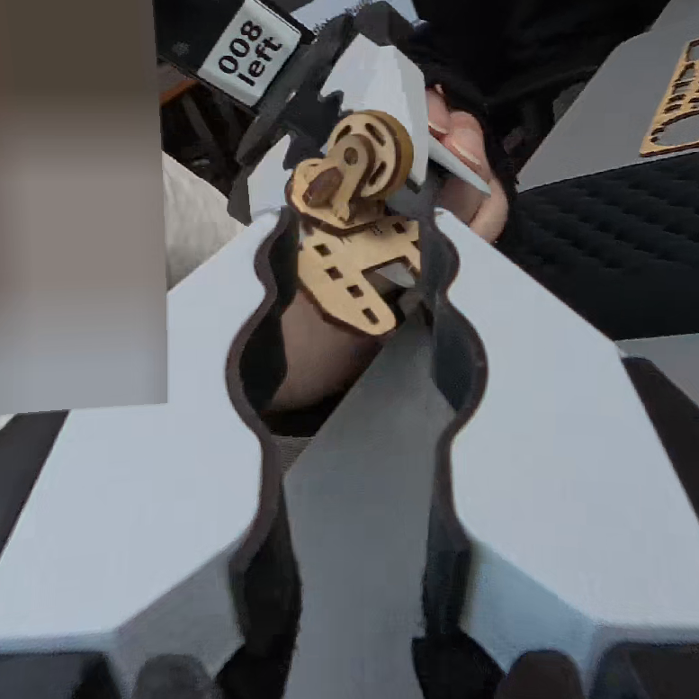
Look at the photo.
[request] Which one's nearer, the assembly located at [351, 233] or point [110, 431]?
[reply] point [110, 431]
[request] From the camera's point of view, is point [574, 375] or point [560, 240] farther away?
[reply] point [560, 240]
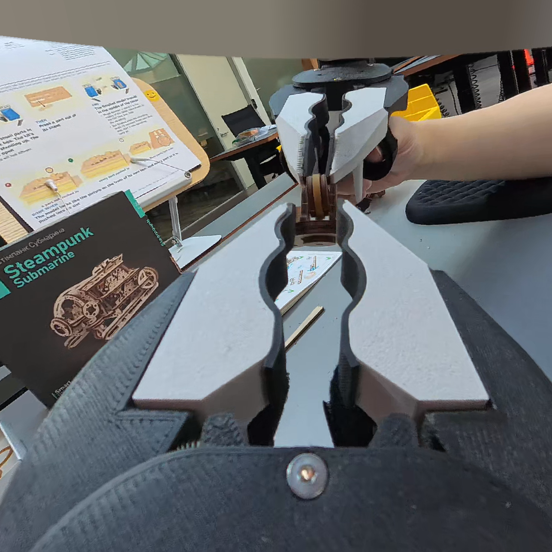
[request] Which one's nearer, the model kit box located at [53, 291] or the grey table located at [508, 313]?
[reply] the grey table
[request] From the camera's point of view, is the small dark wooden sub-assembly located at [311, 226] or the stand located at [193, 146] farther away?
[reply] the stand
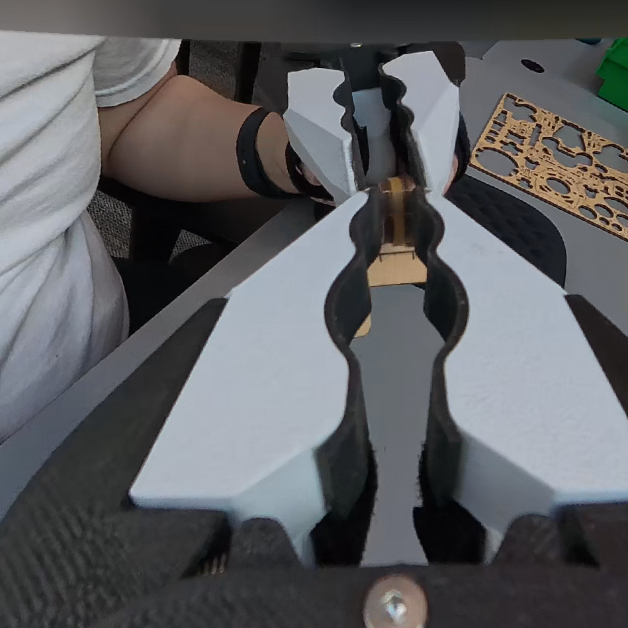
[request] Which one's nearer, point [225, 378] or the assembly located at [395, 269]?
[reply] point [225, 378]
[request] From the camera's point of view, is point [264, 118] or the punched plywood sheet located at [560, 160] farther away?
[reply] the punched plywood sheet located at [560, 160]
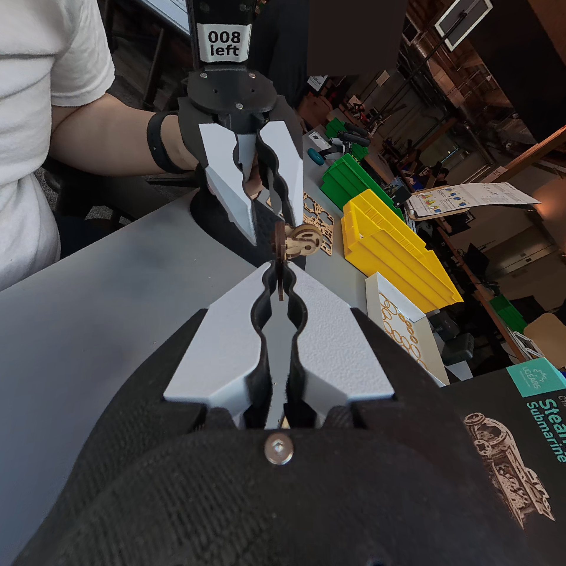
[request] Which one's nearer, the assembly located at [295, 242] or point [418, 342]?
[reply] the assembly located at [295, 242]
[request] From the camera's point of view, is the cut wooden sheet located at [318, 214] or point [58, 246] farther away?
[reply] the cut wooden sheet located at [318, 214]
